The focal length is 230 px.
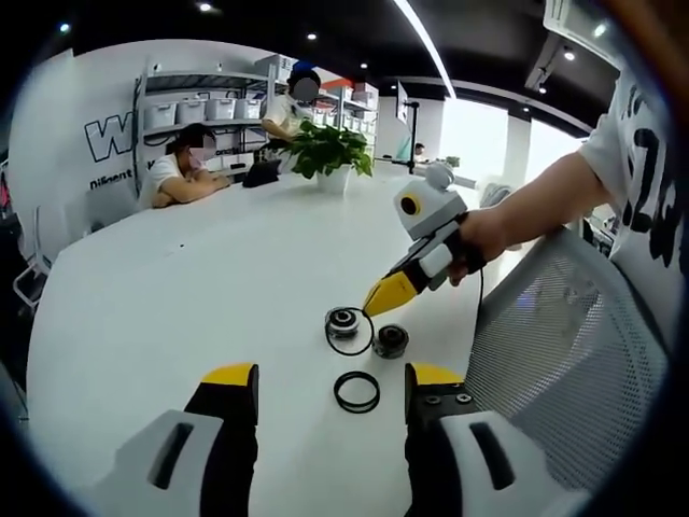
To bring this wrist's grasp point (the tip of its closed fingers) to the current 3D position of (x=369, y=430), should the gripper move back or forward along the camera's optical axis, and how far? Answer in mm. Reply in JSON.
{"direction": "forward", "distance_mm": 47}

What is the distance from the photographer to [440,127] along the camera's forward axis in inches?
168.46

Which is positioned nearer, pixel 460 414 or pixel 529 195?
pixel 460 414

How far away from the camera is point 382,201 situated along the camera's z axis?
84.5cm

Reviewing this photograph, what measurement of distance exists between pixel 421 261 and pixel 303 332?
0.531 ft

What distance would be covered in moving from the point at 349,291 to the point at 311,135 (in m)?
0.75

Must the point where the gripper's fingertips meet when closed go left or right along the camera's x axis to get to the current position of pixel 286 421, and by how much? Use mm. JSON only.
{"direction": "left", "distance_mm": 53}

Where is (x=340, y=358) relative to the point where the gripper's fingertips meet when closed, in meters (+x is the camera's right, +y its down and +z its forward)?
(-0.005, 0.046, 0.122)

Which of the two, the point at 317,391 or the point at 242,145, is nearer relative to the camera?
the point at 317,391

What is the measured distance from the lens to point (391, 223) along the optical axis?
0.63 metres

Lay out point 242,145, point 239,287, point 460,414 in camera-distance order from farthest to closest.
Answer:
point 242,145, point 239,287, point 460,414

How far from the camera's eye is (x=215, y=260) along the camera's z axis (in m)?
0.40

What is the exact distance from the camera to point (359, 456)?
140 millimetres

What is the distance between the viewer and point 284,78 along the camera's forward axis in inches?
79.38

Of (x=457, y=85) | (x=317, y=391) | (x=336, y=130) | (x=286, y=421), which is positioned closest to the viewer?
(x=286, y=421)

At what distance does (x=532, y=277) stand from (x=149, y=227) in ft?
3.20

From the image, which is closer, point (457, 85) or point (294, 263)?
point (294, 263)

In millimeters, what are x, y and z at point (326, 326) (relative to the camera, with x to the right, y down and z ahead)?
(-18, 75, 263)

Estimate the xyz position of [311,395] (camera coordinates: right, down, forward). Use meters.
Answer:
(-0.029, 0.128, 0.193)

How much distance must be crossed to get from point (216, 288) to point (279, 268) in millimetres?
115

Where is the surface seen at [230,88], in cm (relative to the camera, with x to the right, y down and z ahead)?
(-138.6, -217.2, 196.9)

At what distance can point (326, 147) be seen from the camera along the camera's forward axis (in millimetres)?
783

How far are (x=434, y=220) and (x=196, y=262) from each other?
42.5 centimetres

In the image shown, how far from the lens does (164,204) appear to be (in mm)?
732

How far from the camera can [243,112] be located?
1.83 metres

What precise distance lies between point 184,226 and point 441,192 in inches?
25.93

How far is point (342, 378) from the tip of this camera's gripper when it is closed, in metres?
0.11
